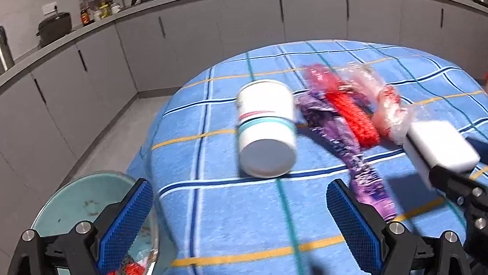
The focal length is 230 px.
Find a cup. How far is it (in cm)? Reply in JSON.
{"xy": [266, 128], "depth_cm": 19.4}
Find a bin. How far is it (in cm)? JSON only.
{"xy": [67, 204], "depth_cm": 25.4}
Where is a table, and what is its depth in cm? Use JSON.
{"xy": [238, 244], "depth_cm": 15.3}
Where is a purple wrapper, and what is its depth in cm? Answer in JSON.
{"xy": [344, 149], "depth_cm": 21.6}
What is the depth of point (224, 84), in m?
0.389
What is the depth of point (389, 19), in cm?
116.1
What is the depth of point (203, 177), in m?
0.218
